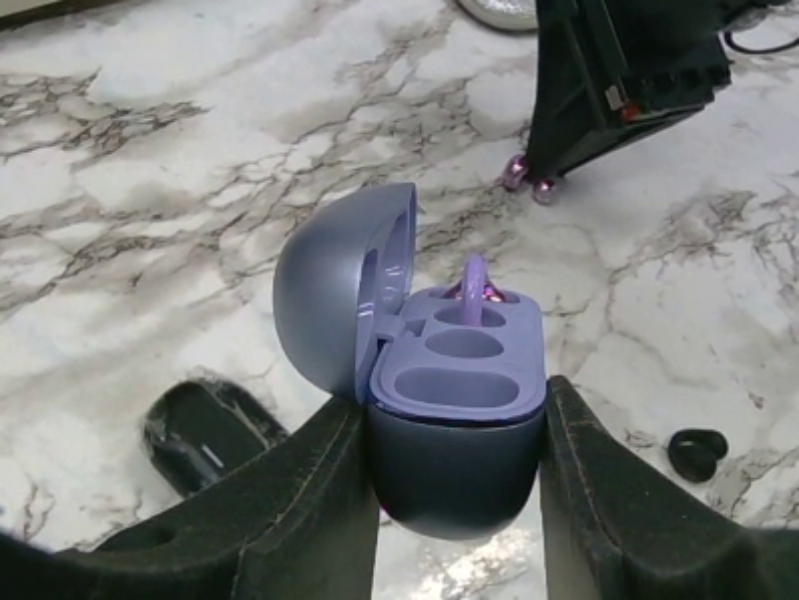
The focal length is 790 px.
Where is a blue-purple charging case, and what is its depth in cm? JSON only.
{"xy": [452, 392], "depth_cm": 12.1}
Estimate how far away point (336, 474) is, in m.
0.102
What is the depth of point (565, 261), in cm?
38.7
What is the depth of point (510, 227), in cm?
39.3
